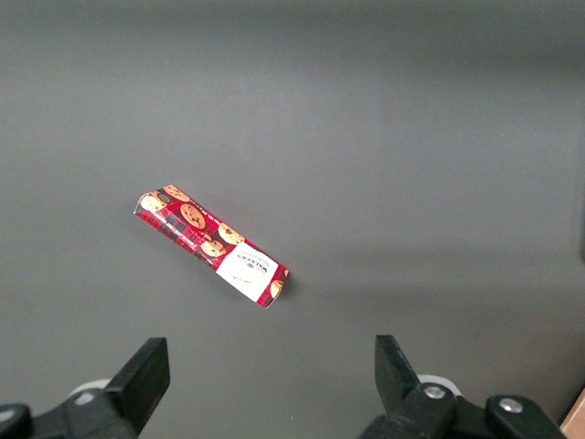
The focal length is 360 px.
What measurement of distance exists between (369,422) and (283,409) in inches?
6.23

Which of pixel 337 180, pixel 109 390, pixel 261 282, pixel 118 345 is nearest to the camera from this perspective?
pixel 109 390

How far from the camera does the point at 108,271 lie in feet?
1.86

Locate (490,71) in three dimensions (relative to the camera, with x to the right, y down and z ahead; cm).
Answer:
(28.8, -22.5, 51.9)

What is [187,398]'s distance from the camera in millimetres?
614

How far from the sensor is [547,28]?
1.671 ft

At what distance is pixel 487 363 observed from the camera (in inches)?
23.66

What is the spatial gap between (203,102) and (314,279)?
32.2 centimetres

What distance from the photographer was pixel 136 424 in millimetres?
111

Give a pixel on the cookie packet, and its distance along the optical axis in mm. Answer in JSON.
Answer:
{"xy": [212, 247], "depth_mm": 501}

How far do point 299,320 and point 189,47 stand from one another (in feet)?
1.49

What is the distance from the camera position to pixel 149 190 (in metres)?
0.55

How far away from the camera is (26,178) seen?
21.52 inches

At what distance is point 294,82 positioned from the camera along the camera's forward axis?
0.52 meters

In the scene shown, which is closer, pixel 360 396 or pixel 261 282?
pixel 261 282

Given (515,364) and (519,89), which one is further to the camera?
(515,364)

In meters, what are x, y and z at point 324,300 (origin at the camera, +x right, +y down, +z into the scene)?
(0.047, 0.124, 0.579)

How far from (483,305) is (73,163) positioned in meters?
0.69
